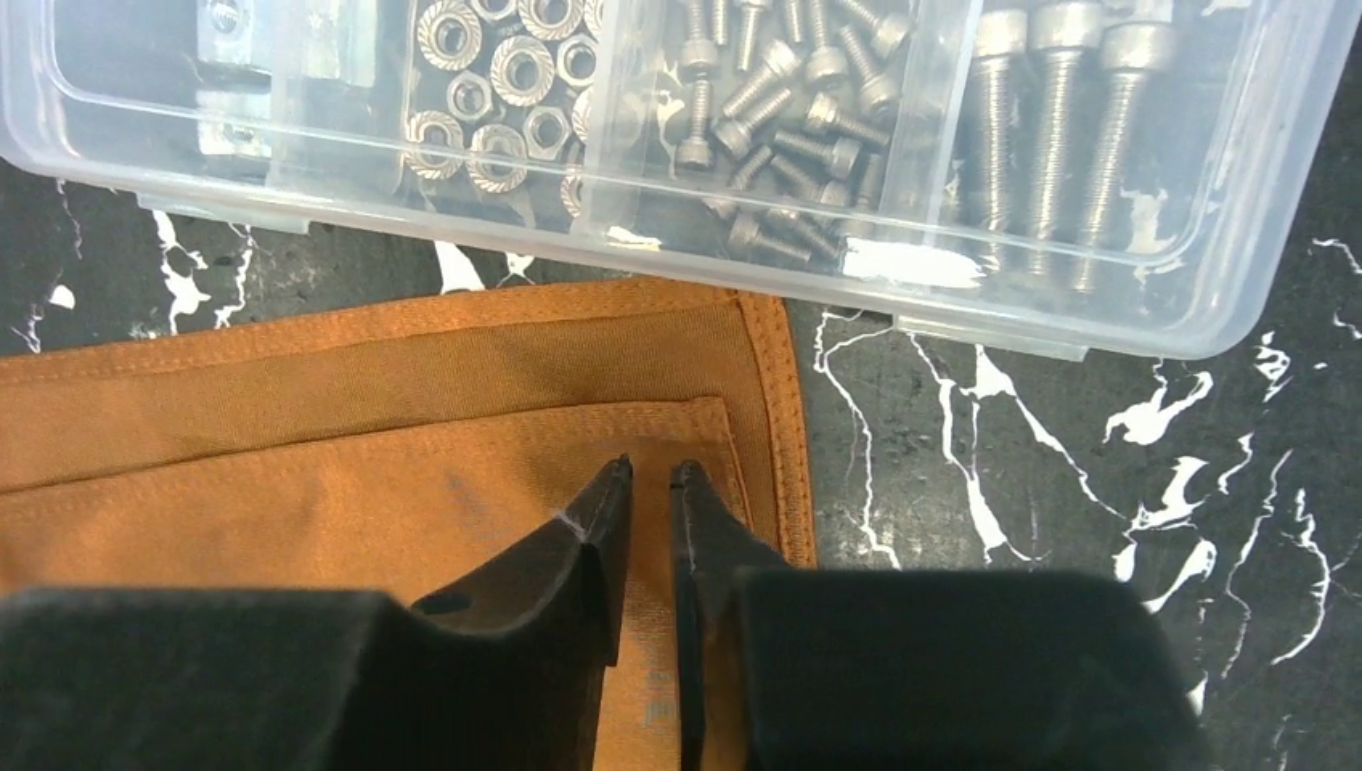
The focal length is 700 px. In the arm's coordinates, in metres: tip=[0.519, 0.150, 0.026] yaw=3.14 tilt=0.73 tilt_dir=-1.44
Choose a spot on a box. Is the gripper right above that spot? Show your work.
Box: at (643, 129)
Where the gripper would land: (651, 465)
Error right in the image: about 0.001 m
Error up in the image: about 0.071 m
Image right, in the arm's axes = (cos(yaw), sin(yaw)) = (cos(3.14), sin(3.14)) = (-1.000, 0.002)
Image up, in the arm's axes = (-sin(yaw), cos(yaw)) = (-0.002, -1.000)
Move = error right * image right + error up * image up = 0.001 * (-1.000, 0.002) + 0.071 * (-0.002, -1.000) = (-0.001, -0.071) m
New position = tip + move = (0.519, 0.150) + (-0.001, -0.071) = (0.518, 0.079) m
Distance to move = sqrt((-0.001)^2 + (-0.071)^2) = 0.071 m
Lined up (within 0.02 m)? 0.071 >= 0.02, so no
